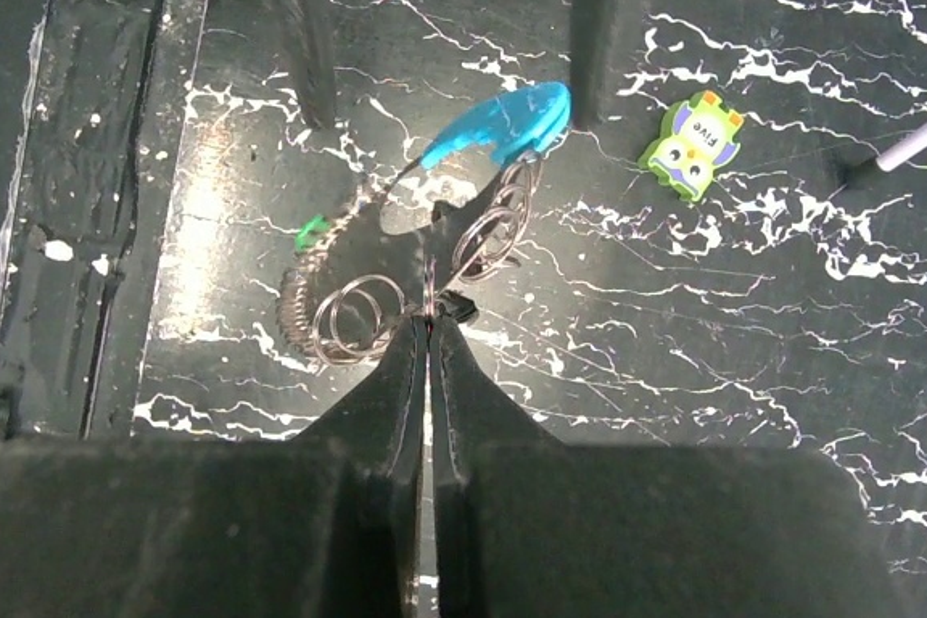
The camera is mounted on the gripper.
The lumpy green toy at pixel (x=696, y=144) is roughly 7.0 centimeters across.
Of the two, the lumpy green toy at pixel (x=696, y=144) and the bright blue clip at pixel (x=523, y=119), the one nearest the camera is the bright blue clip.
